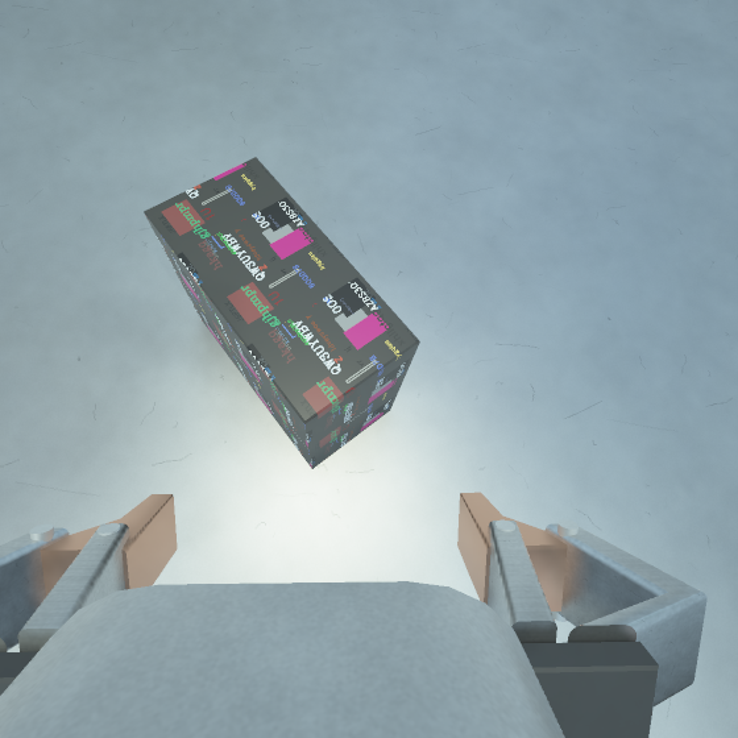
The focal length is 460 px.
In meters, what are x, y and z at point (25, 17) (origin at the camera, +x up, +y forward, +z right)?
(0.278, 0.364, -0.272)

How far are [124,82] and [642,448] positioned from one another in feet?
1.448

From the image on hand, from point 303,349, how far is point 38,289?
206mm

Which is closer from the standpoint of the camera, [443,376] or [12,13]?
[443,376]

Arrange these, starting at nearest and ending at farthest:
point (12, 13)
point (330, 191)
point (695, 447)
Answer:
point (695, 447) → point (330, 191) → point (12, 13)

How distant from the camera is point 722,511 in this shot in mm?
261

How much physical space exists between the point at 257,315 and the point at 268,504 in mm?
112

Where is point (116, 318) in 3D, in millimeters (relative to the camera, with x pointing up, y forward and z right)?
(30, 274, -151)

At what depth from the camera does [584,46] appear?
0.410 m

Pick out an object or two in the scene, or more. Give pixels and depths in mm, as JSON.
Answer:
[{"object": "box", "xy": [286, 307], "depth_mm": 180}]

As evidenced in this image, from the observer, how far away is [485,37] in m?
0.403

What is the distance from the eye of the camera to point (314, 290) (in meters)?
0.184

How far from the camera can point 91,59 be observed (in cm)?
35.2

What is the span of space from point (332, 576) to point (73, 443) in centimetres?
15.4

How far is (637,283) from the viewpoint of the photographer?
12.44 inches

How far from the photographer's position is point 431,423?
0.872 feet

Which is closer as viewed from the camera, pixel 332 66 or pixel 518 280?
pixel 518 280

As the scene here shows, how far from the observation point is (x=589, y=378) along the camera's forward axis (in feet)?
0.936
